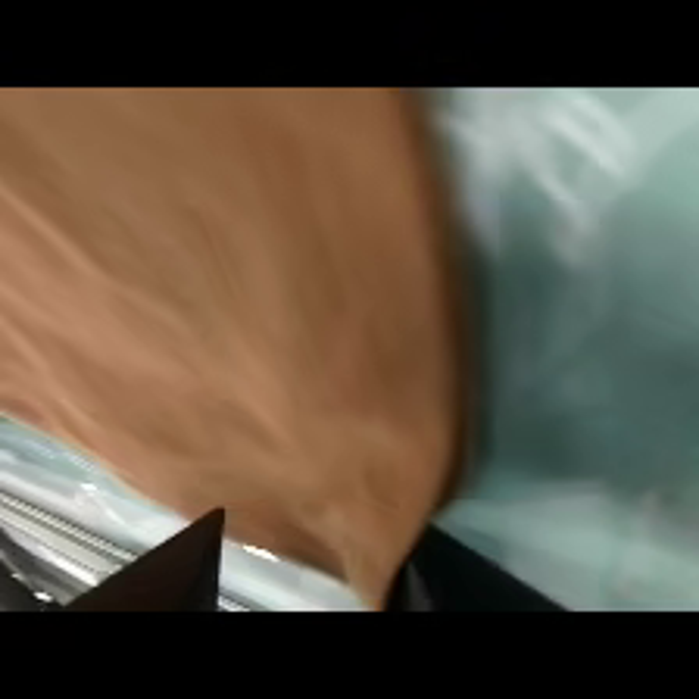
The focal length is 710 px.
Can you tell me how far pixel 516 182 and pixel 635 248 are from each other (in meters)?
0.018

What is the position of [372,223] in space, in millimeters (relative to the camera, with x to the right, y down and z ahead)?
(11, -27, 117)

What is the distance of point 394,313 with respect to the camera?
0.129m

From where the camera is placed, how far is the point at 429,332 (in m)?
0.128

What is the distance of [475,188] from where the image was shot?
102 millimetres

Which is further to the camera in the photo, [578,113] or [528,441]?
[528,441]

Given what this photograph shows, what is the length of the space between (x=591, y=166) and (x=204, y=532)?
4.74 inches

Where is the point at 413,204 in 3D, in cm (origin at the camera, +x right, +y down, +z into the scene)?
(1.7, -2.8, 11.0)

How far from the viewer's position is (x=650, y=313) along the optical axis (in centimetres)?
10.2

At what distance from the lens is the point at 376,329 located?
13.5 cm

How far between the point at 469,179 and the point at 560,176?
1.3 cm

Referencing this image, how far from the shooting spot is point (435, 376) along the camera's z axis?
136 mm

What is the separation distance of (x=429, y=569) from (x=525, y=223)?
0.087m

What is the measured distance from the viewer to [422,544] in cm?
16.8

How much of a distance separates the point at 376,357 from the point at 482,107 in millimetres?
57

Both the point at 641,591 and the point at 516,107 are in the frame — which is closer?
the point at 516,107

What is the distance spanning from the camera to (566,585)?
16.5cm

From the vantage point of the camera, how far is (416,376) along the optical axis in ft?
0.455

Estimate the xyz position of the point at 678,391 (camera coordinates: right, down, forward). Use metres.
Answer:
(0.058, 0.001, 0.110)

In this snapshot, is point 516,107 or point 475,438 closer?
point 516,107
